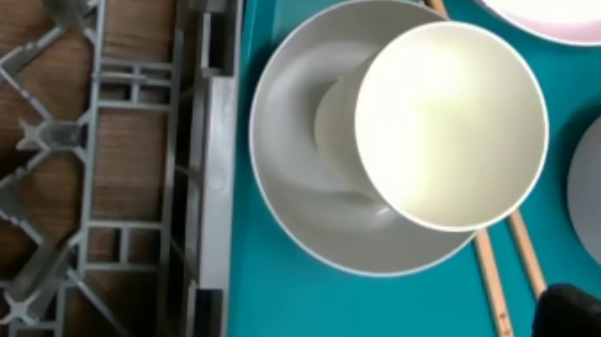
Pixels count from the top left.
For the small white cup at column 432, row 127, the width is 7.9cm.
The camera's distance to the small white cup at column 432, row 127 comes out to 21.9cm.
